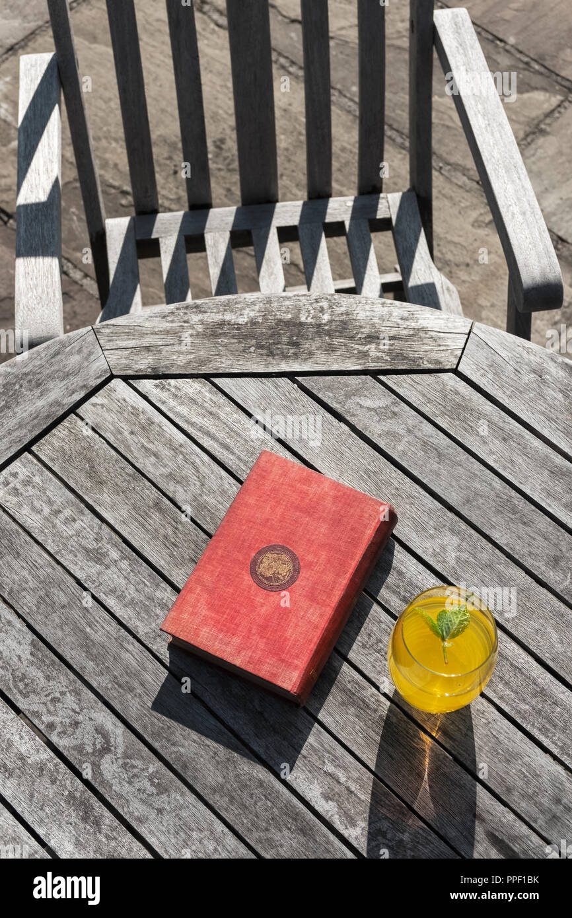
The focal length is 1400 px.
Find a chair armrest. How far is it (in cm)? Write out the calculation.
Location: (499, 168)
Opposite edges: (447, 11), (546, 308)
Apparent size = √((546 - 447)² + (308 - 11)²) = 313 px
Real size ≈ 36.9 cm
Distance from the camera = focal length · real size / apparent size = 1400 · 36.9 / 313 = 165.0 cm
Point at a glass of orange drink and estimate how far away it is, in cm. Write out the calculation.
Location: (442, 649)
Opposite edges: (425, 710), (459, 588)
Apparent size = √((459 - 425)² + (710 - 588)²) = 127 px
Real size ≈ 11.1 cm
Distance from the camera = focal length · real size / apparent size = 1400 · 11.1 / 127 = 122.4 cm
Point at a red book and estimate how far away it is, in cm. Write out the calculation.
Location: (280, 576)
Opposite edges: (225, 666), (337, 483)
Apparent size = √((337 - 225)² + (666 - 483)²) = 215 px
Real size ≈ 20.2 cm
Distance from the camera = focal length · real size / apparent size = 1400 · 20.2 / 215 = 131.5 cm
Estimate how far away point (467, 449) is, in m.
1.424
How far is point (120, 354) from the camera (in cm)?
149.8
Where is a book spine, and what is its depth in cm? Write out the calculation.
Location: (343, 609)
Opposite edges: (298, 703), (393, 510)
Apparent size = √((393 - 298)² + (703 - 510)²) = 215 px
Real size ≈ 20.1 cm
Distance from the camera = focal length · real size / apparent size = 1400 · 20.1 / 215 = 130.9 cm
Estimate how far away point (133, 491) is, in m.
1.405
